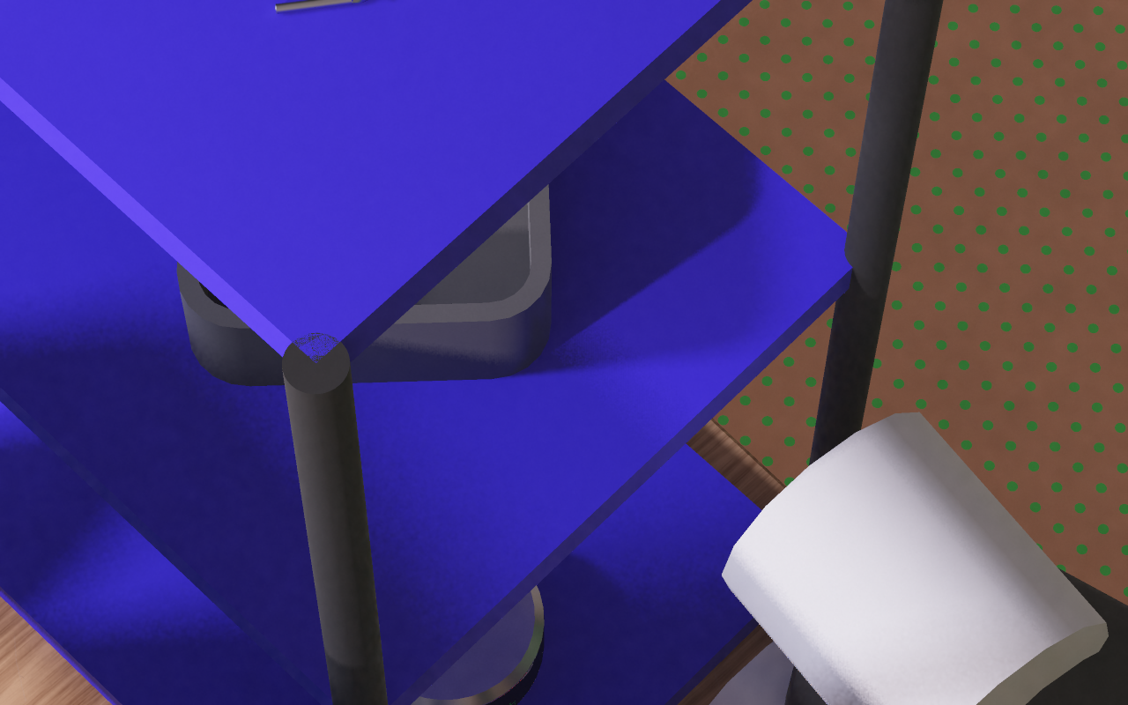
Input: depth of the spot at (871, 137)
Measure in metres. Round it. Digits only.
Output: 1.3
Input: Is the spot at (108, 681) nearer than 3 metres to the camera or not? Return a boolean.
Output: True
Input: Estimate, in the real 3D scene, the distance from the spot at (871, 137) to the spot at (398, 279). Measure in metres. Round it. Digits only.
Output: 0.3
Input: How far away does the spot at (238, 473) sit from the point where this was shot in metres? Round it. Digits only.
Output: 1.3
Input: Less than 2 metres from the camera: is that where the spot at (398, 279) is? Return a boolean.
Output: True
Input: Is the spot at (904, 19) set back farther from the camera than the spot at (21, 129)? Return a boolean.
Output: False
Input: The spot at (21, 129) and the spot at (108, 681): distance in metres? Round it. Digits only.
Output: 0.3
